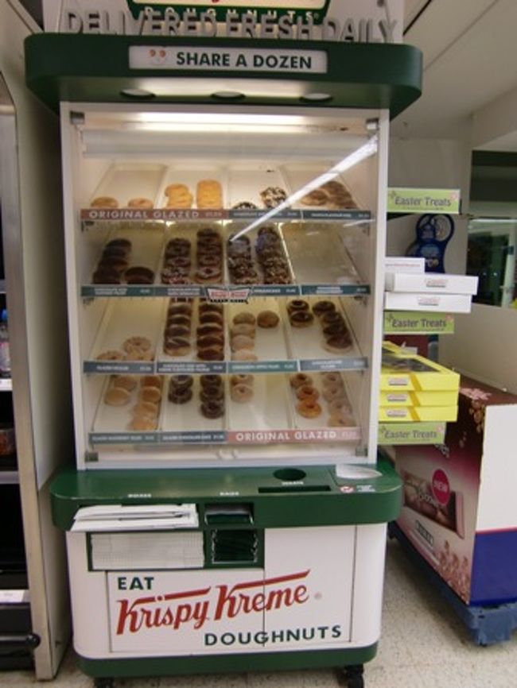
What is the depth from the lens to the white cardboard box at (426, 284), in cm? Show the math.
Opposite edges: (385, 282), (477, 285)
Real span across the view ≈ 32.8 cm
Apparent span = √((477 - 385)² + (285 - 282)²) = 92 px
Focal length ≈ 560 px
Distance from the camera = focal length · real span / apparent span = 560 · 32.8 / 92 = 199.7 cm
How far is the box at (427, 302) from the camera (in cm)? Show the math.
Opposite edges: (384, 301), (471, 304)
Real span across the view ≈ 30.9 cm
Apparent span = √((471 - 384)² + (304 - 301)²) = 87 px
Distance from the camera = focal length · real span / apparent span = 560 · 30.9 / 87 = 198.9 cm
